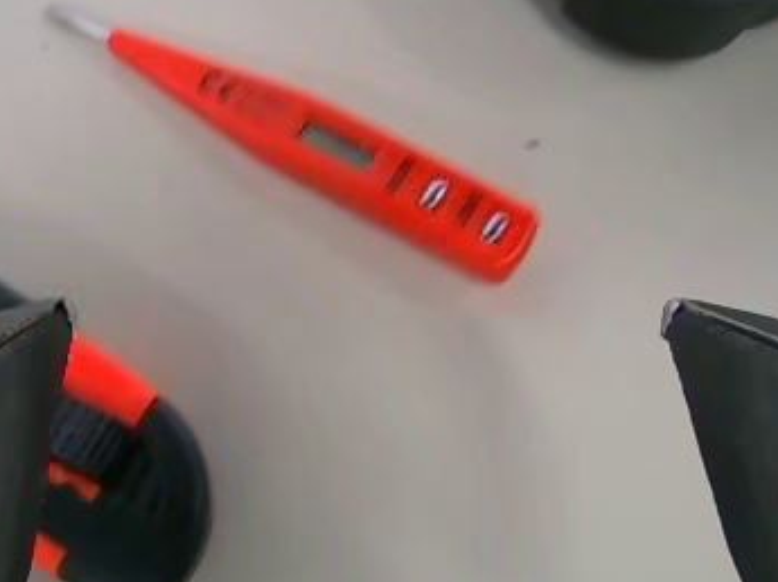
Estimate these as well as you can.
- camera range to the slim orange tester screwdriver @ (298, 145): 19 cm
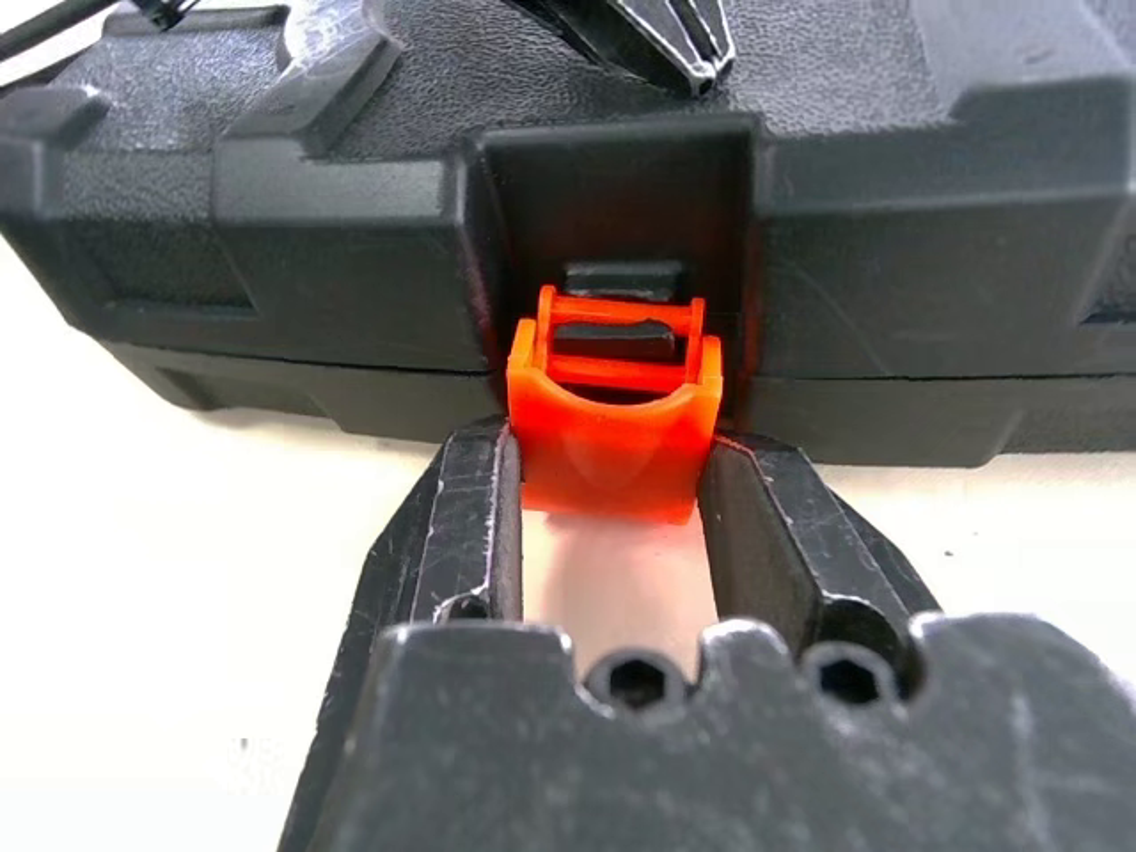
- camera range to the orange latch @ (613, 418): 9 cm
